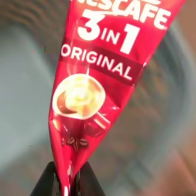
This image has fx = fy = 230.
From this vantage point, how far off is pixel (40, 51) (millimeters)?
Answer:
~436 mm
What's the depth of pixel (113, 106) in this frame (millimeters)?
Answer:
~88 mm
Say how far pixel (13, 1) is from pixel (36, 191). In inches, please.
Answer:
~15 in
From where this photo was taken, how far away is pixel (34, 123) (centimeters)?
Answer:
~41 cm
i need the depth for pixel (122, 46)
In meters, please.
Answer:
~0.09 m
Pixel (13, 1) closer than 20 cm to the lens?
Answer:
nope
